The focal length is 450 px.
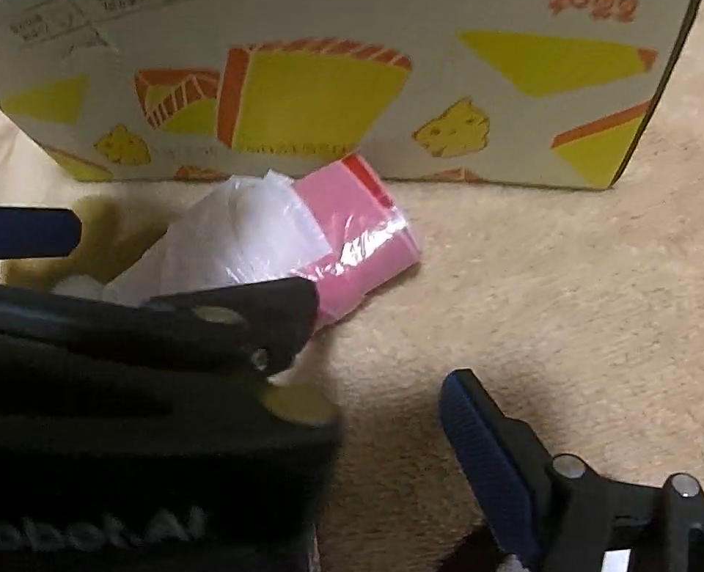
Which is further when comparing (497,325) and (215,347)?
(497,325)

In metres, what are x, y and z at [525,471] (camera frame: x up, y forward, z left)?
(-0.036, 0.078, -0.034)

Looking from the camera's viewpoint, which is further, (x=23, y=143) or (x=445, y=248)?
(x=23, y=143)

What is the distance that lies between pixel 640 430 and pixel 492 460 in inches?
2.69

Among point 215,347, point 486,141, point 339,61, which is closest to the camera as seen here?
point 215,347

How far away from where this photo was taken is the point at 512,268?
144mm

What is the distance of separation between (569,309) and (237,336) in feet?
0.37

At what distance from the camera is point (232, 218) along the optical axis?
0.14 m

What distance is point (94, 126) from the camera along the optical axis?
0.475 ft

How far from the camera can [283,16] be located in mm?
97

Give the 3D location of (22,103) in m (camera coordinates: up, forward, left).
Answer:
(0.070, 0.130, 0.126)

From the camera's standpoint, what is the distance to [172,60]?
0.11m

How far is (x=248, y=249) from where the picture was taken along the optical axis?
13.4 cm

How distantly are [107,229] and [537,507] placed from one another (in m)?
0.19

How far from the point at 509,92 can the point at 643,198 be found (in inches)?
3.04

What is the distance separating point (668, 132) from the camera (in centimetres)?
15.2

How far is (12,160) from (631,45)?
0.963ft

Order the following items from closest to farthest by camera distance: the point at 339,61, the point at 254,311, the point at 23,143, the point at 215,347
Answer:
the point at 215,347, the point at 254,311, the point at 339,61, the point at 23,143

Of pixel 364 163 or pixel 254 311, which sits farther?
pixel 364 163

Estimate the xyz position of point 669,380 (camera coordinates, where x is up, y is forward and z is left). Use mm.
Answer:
(-32, 119, -105)

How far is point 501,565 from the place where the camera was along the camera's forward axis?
4.27 inches

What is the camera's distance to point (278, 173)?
16.7 centimetres

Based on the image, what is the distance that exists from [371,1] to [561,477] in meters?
0.11
